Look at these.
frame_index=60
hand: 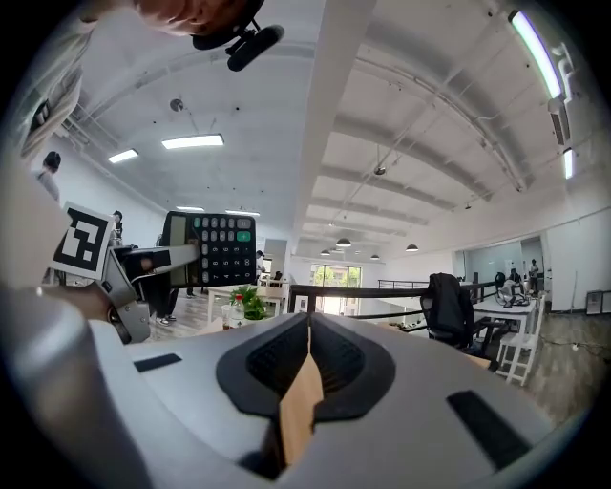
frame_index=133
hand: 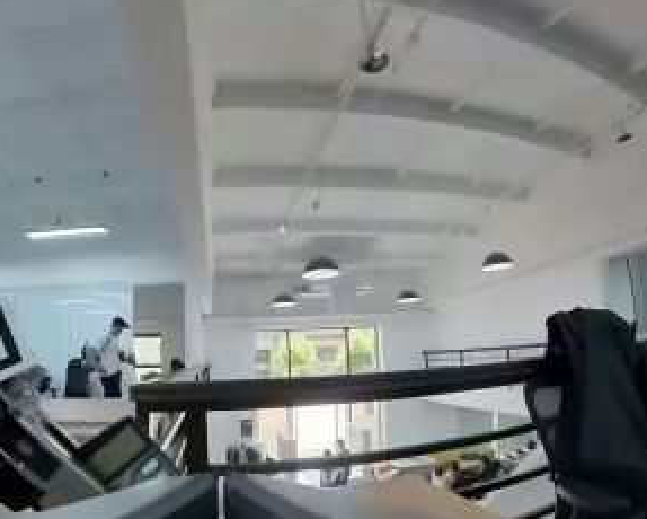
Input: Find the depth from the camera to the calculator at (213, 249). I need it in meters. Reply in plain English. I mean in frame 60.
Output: Relative to the camera, the calculator at (213, 249) sits at a depth of 0.20 m.
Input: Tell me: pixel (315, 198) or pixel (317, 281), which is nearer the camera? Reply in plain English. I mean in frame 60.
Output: Comparing pixel (315, 198) and pixel (317, 281), the smaller distance from the camera belongs to pixel (315, 198).
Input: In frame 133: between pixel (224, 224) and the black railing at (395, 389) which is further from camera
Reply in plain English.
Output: Of the two, pixel (224, 224) and the black railing at (395, 389), the farther is pixel (224, 224).
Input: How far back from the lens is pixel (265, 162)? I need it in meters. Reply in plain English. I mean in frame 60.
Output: Relative to the camera, pixel (265, 162) sits at a depth of 3.41 m.
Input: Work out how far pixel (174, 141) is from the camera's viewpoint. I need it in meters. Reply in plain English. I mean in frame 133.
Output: From the lens, pixel (174, 141) is about 1.60 m away.
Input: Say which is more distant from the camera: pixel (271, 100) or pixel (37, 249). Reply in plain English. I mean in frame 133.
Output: Of the pair pixel (271, 100) and pixel (37, 249), the one farther out is pixel (37, 249).
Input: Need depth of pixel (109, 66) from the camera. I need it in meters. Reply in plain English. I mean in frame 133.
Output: The estimated depth of pixel (109, 66) from the camera is 2.62 m.
